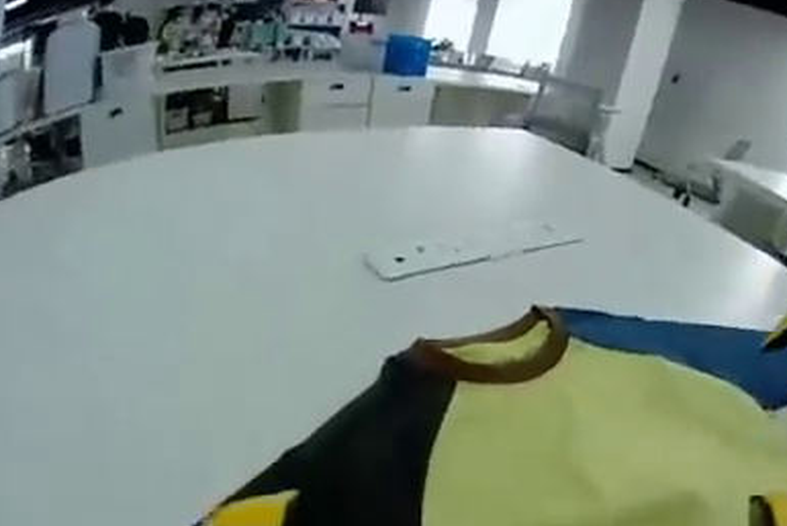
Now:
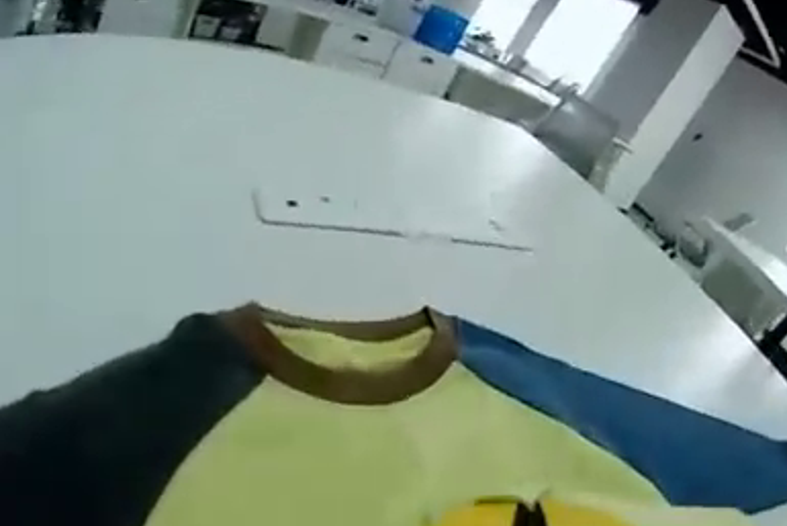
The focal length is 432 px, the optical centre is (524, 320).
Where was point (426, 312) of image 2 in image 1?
[535, 309]
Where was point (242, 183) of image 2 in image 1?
[346, 253]
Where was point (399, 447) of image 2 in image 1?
[563, 400]
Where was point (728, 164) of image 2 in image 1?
[712, 97]
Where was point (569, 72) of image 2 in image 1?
[534, 54]
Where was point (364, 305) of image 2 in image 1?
[489, 317]
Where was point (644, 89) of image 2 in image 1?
[611, 49]
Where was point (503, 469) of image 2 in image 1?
[631, 397]
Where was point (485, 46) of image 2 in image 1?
[447, 53]
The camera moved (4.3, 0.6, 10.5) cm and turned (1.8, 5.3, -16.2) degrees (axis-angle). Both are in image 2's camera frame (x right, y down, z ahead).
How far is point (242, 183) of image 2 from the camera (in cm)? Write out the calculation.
In image 1: (346, 253)
Lens distortion: too large to triangulate
Estimated depth ≈ 29.3 cm
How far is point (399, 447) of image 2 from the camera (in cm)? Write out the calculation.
In image 1: (563, 400)
Lens distortion: too large to triangulate
Estimated depth ≈ 20.1 cm
